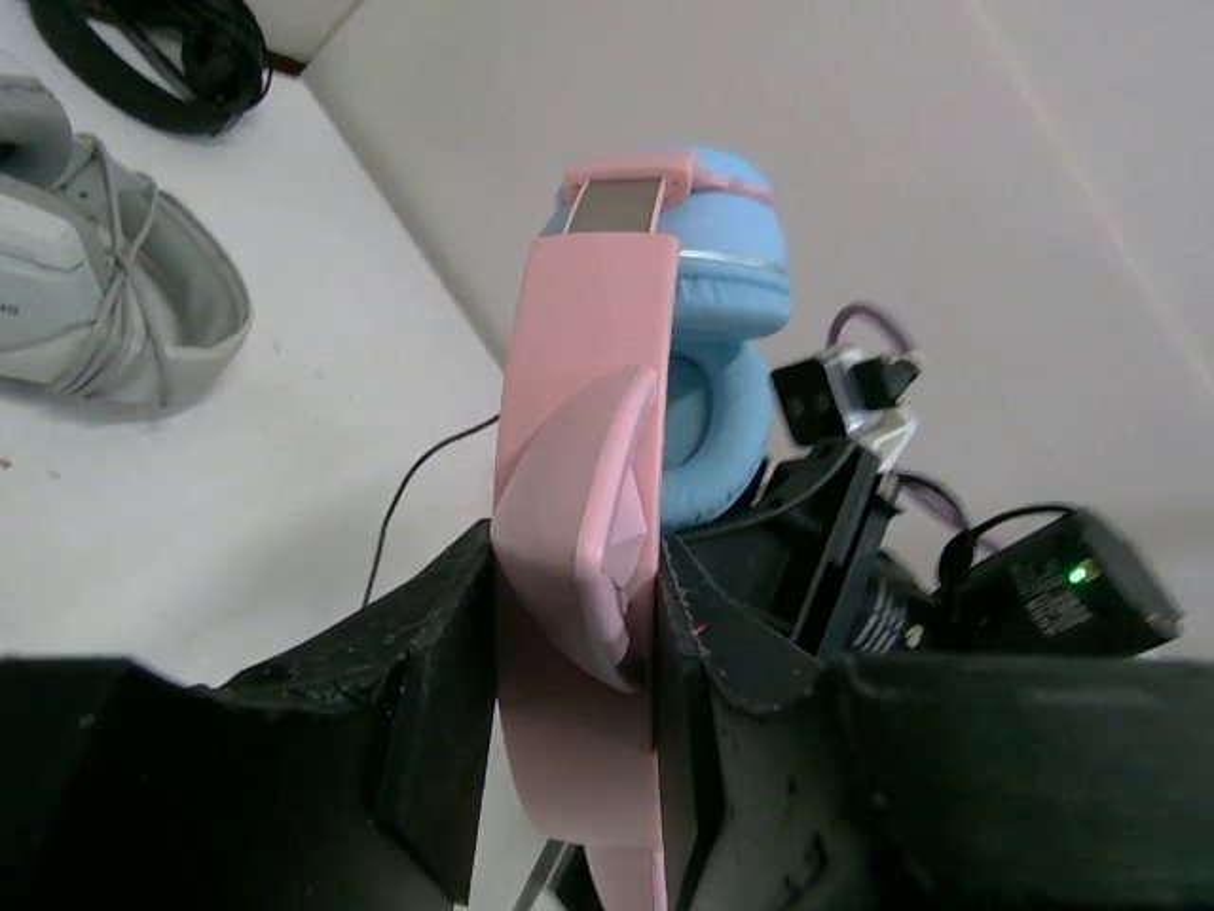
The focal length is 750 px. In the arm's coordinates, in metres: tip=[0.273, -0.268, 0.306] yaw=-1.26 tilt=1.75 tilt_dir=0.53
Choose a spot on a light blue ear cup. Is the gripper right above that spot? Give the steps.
Light blue ear cup: pixel (706, 403)
Going straight down, the gripper lands: left of the picture
Gap right in the picture ≈ 0.047 m
Gap up in the picture ≈ 0.106 m
Picture right, in the arm's axes = (cos(yaw), sin(yaw)) = (cos(-1.26), sin(-1.26)) = (0.306, -0.952)
Picture up, in the arm's axes = (-sin(yaw), cos(yaw)) = (0.952, 0.306)
Move = gap right · picture right + gap up · picture up = 0.047 · (0.306, -0.952) + 0.106 · (0.952, 0.306) = (0.115, -0.012) m
New position = tip + move = (0.273, -0.268) + (0.115, -0.012) = (0.388, -0.280) m
Distance to move = √(0.115² + (-0.012)²) = 0.116 m
Lined up (within 0.02 m)? 0.116 ≥ 0.02, so no
